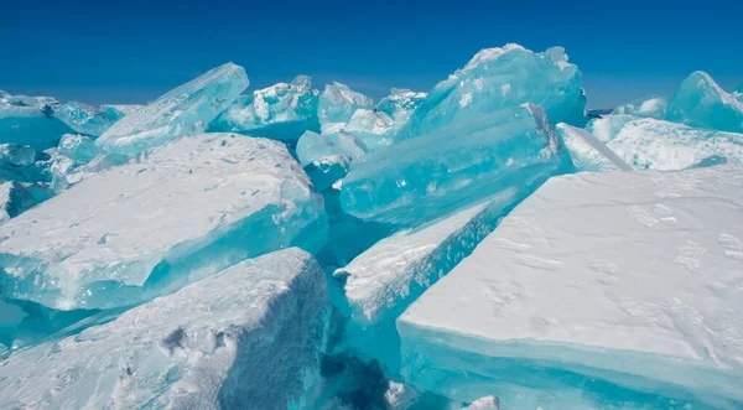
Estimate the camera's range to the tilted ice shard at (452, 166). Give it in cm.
385.4 centimetres
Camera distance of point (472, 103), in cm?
476.2 centimetres
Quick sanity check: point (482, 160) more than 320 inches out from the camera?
no
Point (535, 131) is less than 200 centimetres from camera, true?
no
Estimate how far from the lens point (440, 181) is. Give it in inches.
151.7 inches
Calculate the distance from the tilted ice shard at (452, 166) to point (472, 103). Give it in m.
1.099 metres
